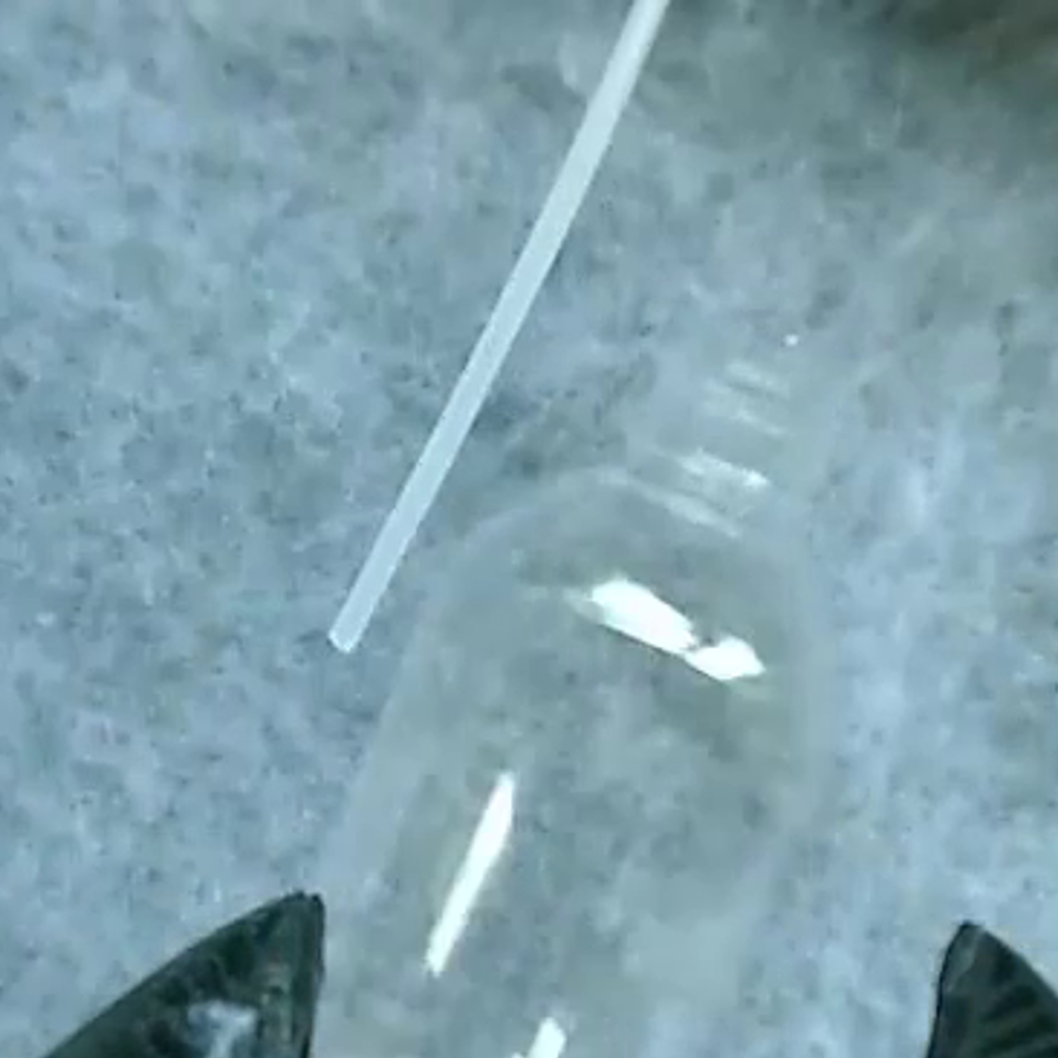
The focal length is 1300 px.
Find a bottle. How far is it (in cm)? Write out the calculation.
Pixel: (582, 793)
Edge pixels: (326, 853), (707, 1005)
Span in the image = √((707 - 326)² + (1005 - 853)²) = 410 px
True span ≈ 4.8 cm
Depth = focal length × true span / span in the image = 1300 × 4.8 / 410 = 15.2 cm
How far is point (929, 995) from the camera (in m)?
0.15
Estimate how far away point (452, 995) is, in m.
0.16
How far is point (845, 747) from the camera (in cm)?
14.5
